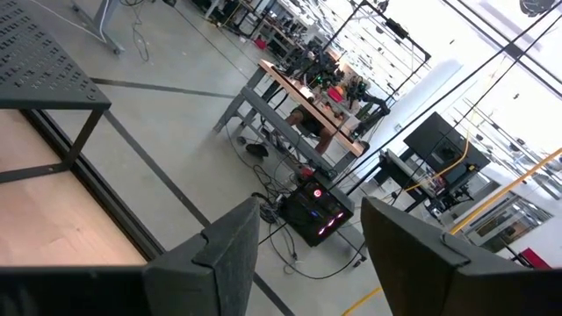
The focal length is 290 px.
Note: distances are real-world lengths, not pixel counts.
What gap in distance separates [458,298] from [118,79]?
9.075ft

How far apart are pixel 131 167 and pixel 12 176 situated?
149.9 cm

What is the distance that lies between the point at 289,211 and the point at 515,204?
15.030 ft

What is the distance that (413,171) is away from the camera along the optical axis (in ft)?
8.572

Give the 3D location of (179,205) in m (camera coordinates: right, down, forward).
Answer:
(-0.644, 0.293, 1.772)

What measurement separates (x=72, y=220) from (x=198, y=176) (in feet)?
5.913

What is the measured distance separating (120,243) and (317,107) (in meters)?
2.448

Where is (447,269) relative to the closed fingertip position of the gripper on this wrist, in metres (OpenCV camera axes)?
(0.024, 0.004, -0.051)

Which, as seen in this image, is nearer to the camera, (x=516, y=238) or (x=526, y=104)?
(x=526, y=104)

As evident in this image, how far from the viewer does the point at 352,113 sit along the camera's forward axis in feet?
9.328

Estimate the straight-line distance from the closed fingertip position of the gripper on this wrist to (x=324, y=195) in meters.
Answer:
2.389

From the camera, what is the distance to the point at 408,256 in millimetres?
73

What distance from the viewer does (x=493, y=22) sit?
10.026 ft

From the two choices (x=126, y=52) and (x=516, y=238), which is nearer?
(x=126, y=52)

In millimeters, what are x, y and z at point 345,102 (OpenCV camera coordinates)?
(624, -559, 2779)

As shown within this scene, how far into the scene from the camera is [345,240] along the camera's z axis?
9.603 ft

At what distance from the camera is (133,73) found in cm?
258.7

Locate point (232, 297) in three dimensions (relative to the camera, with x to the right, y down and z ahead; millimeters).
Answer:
(-12, 34, 70)

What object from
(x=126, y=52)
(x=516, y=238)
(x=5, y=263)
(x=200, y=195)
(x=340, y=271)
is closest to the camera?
(x=5, y=263)

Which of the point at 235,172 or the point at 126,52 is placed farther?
the point at 126,52

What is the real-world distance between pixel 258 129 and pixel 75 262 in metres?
2.899

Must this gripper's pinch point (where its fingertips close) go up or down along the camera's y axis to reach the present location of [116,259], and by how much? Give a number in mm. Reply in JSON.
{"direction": "down", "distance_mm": 113}

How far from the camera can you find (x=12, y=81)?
28.6 cm

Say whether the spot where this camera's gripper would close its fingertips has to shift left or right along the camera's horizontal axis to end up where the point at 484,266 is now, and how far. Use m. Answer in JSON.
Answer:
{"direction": "right", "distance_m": 0.031}

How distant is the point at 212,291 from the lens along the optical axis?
0.056 metres

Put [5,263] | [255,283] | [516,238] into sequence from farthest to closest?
[516,238], [255,283], [5,263]

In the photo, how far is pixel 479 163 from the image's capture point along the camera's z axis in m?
2.318
